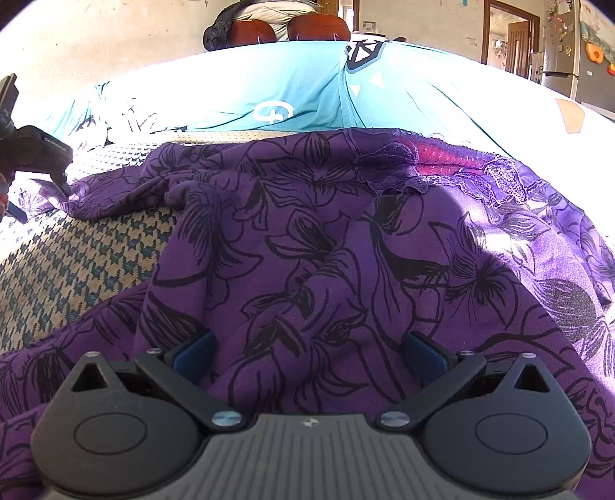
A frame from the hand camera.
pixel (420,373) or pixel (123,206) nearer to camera pixel (420,373)
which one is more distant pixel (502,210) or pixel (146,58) pixel (146,58)
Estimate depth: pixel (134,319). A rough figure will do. about 15 centimetres
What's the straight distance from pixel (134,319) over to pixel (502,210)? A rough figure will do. about 32 centimetres
